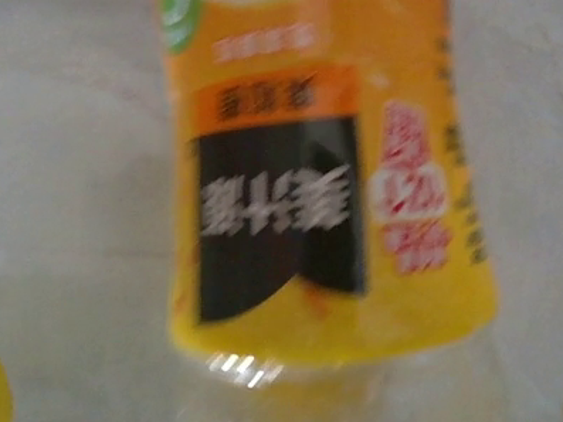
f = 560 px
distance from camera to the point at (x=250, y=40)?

about 8.5 centimeters

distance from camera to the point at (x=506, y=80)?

about 15.5 centimeters

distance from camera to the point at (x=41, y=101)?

about 12.9 centimeters

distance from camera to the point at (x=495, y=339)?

about 15.7 centimeters

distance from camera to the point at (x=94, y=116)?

about 13.2 centimeters

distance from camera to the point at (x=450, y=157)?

about 8.9 centimeters

